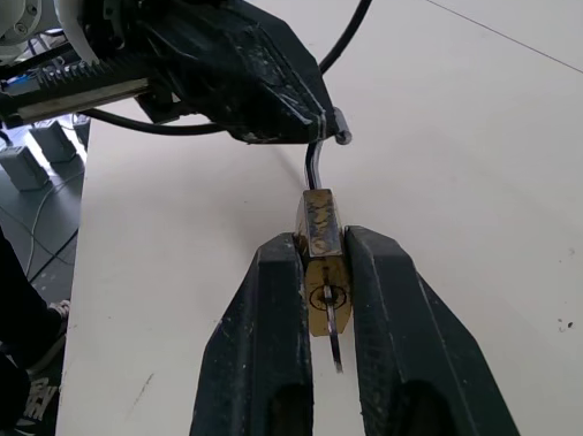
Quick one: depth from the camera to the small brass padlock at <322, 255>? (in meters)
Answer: Estimated at 0.091 m.
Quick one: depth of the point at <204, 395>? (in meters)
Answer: Estimated at 0.063 m.
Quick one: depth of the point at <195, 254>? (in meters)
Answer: Estimated at 0.262 m.
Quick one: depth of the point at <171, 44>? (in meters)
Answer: Estimated at 0.115 m.
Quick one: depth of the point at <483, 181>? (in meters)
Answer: Estimated at 0.263 m.
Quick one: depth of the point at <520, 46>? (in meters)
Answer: Estimated at 0.373 m.
